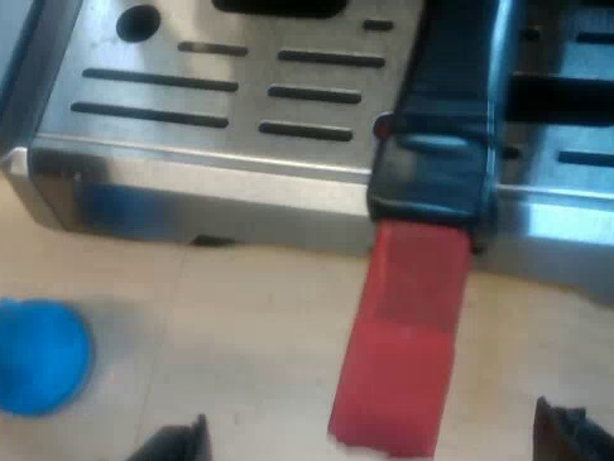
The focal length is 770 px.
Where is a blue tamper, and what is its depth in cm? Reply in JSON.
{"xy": [15, 354], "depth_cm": 30.4}
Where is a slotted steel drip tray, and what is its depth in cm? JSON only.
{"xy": [205, 95], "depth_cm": 29.6}
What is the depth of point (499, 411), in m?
0.298
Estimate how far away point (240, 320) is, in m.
0.328
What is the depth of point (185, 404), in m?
0.320
